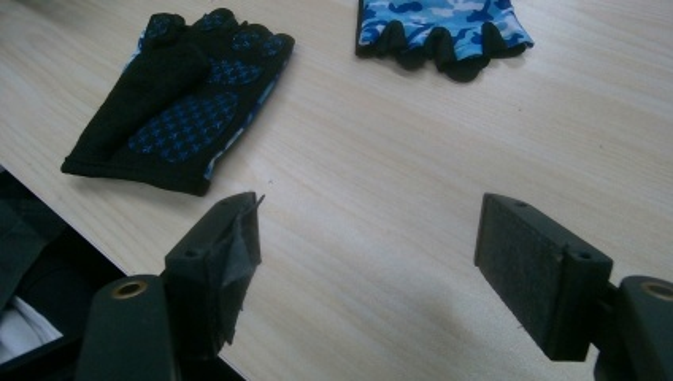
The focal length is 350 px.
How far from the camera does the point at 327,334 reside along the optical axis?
0.403ft

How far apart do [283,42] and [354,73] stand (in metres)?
0.042

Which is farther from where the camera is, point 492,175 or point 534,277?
point 492,175

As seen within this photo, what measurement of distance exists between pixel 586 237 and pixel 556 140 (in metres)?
0.047

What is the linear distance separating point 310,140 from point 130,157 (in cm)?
8.3

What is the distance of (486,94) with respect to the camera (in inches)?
6.73

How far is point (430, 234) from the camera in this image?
0.454 ft

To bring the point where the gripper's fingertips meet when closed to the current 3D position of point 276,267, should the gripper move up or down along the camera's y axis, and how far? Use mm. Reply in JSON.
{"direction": "down", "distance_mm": 22}

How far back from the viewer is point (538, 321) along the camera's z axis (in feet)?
0.240

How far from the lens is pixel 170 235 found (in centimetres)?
14.6

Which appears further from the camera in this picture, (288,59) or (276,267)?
(288,59)

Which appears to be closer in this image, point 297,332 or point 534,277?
point 534,277

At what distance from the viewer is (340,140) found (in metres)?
0.164

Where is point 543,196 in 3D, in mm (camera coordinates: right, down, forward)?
(87, 2, 143)

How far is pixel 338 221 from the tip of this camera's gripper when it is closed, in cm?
3.3

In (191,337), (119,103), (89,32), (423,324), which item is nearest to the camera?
(191,337)

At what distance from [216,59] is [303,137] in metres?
0.070

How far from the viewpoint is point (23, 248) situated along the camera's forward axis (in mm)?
237

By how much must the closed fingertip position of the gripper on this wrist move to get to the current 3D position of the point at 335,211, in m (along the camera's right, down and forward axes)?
(-0.009, 0.000, 0.034)

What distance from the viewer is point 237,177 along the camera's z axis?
0.518 ft

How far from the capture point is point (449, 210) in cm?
14.3

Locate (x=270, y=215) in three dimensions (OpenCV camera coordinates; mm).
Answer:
(-27, 10, 147)

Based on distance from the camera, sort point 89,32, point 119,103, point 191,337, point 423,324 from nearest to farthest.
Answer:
point 191,337 < point 423,324 < point 119,103 < point 89,32

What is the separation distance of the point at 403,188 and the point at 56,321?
225 mm

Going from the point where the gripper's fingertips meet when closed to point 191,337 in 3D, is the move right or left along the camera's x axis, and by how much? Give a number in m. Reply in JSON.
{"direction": "left", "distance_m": 0.037}

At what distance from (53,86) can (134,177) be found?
0.330 feet

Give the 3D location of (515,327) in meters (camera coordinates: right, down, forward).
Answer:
(0.063, 0.048, 0.119)
